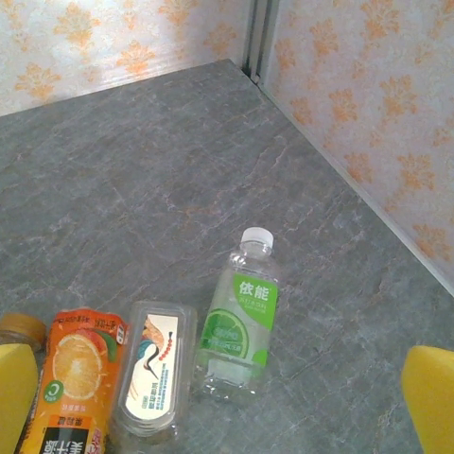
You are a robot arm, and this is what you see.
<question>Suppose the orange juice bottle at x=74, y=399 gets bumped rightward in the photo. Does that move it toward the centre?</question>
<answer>Yes</answer>
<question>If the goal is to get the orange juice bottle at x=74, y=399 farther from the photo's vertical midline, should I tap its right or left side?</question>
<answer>Right</answer>
